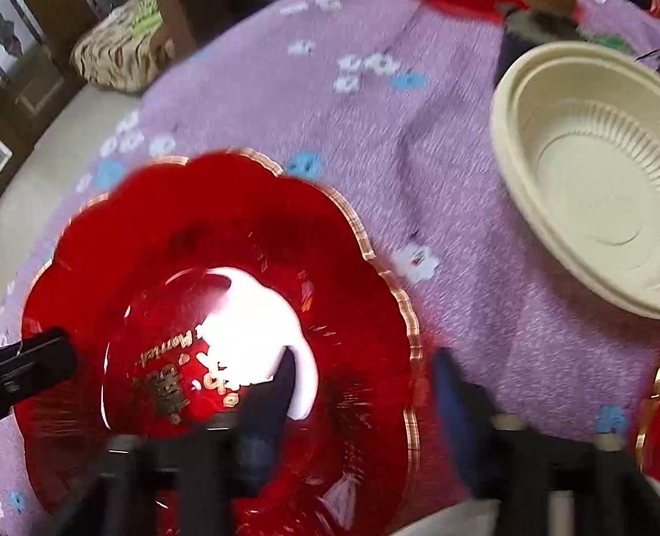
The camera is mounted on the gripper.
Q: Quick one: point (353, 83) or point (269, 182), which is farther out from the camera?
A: Point (353, 83)
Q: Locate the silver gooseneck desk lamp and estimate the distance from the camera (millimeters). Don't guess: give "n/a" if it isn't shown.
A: n/a
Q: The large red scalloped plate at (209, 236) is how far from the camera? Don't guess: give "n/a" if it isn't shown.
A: Around 163 millimeters
